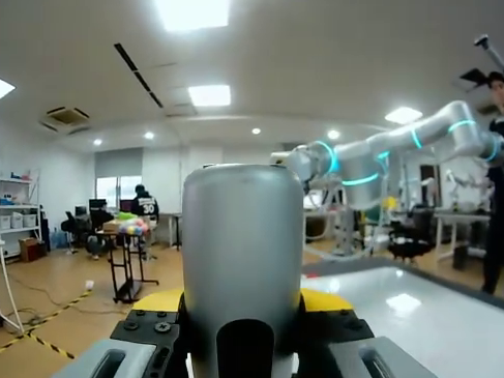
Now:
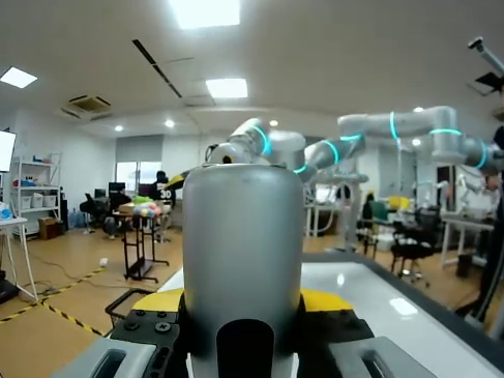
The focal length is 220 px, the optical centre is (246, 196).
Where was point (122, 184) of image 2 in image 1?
[103, 201]
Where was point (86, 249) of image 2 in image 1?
[70, 271]
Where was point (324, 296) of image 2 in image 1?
on the gripper
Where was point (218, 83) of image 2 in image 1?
[201, 90]
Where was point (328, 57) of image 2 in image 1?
[315, 60]
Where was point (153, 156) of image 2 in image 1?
[133, 171]
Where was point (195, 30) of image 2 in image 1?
[180, 32]
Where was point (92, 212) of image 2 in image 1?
[74, 231]
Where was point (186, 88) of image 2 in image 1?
[168, 97]
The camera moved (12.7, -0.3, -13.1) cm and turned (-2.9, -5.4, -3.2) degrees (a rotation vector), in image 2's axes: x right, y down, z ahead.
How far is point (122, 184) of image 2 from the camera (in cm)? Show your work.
Match in image 1: (103, 201)
Lens distortion: too large to triangulate
Depth ≈ 479.4 cm
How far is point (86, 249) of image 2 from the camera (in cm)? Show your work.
Match in image 1: (70, 271)
Lens distortion: too large to triangulate
Depth ≈ 274.3 cm
